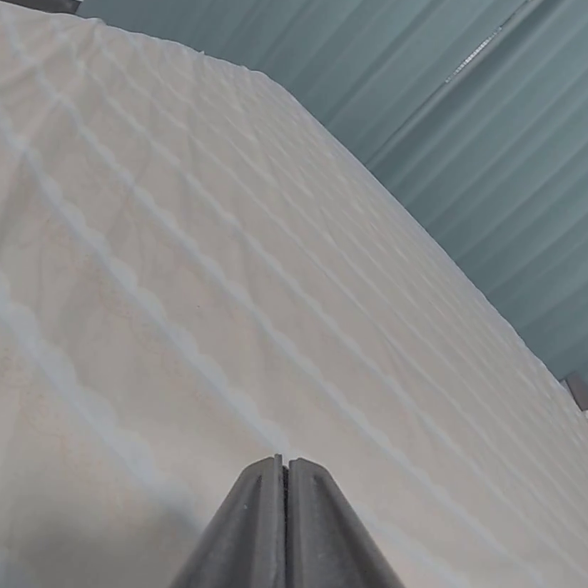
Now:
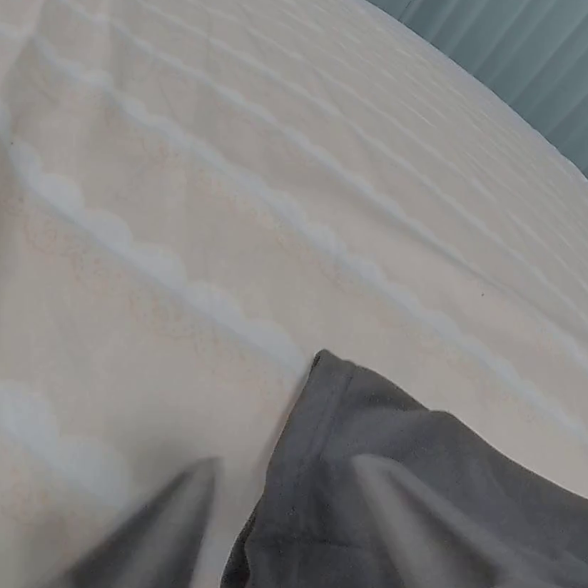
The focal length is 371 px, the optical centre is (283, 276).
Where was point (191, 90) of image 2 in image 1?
[76, 267]
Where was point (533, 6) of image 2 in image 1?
[496, 168]
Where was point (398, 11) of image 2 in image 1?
[368, 153]
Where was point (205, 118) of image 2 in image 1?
[77, 312]
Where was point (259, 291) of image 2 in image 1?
[68, 565]
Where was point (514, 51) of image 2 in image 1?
[470, 209]
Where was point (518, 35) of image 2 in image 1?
[477, 194]
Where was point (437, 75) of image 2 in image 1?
[386, 236]
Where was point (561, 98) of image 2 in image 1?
[509, 258]
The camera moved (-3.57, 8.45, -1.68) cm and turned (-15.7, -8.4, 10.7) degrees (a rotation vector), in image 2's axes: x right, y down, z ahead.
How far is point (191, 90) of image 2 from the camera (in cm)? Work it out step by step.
Same point in image 1: (76, 267)
Lens distortion: too large to triangulate
Depth ≈ 23.6 cm
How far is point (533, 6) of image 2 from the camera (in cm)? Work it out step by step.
Same point in image 1: (496, 168)
Lens distortion: too large to triangulate
Depth ≈ 93.3 cm
